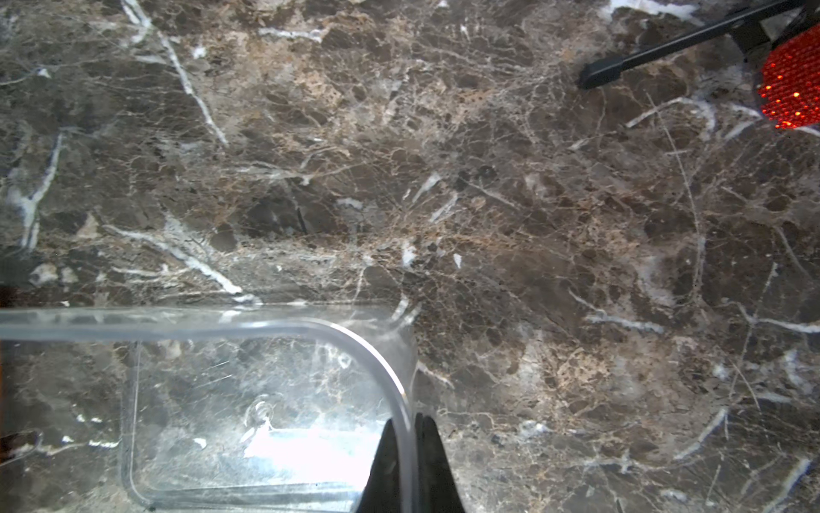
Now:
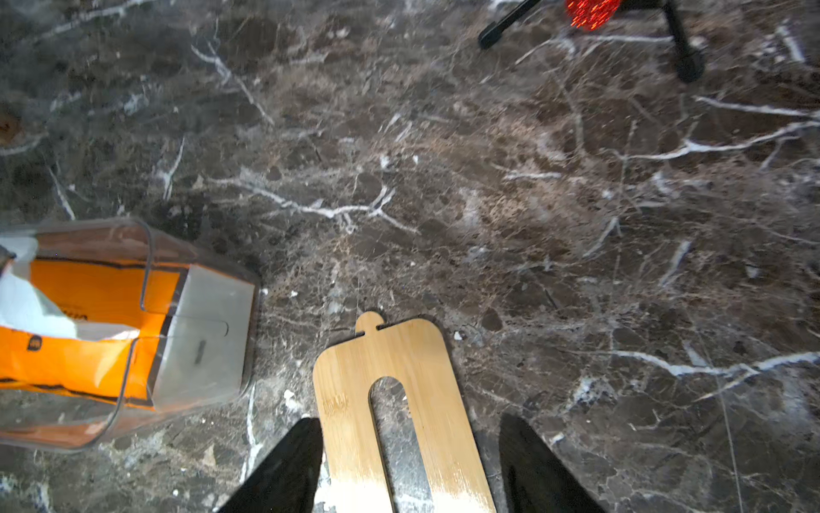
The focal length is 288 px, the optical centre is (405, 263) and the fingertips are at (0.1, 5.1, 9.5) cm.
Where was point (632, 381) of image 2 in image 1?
out of view
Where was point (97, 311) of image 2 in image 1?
out of view
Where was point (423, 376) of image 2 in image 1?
out of view
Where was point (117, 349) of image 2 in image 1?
out of view
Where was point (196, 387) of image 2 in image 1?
out of view
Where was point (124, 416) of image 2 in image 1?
out of view
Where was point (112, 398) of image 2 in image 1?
out of view
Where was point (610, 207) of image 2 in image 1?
[720, 393]
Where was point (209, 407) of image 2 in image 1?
out of view
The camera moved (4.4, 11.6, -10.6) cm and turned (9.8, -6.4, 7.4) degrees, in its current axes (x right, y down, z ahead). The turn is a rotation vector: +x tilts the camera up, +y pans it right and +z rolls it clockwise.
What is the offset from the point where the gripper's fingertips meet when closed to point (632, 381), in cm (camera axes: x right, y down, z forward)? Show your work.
In image 1: out of view, so can't triangulate
Depth by eye ~ 21.2 cm
Right of the camera ~ 16.7 cm
Down from the camera ~ 8.1 cm
Offset = (right, down, depth) - fingertips = (16.7, 8.1, 21.2) - (0.1, 5.1, 9.5) = (16.6, 3.0, 11.7) cm
If I closed now, would that point be between the fingertips? no
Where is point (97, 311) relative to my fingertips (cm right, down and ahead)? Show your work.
In image 1: out of view, so can't triangulate
Depth by eye ~ 18.1 cm
Right of the camera ~ -19.5 cm
Down from the camera ~ 2.8 cm
Offset = (right, down, depth) - fingertips = (-19.5, 2.8, 18.1) - (0.1, 5.1, 9.5) = (-19.6, -2.3, 8.6) cm
If I closed now, would that point be between the fingertips? no
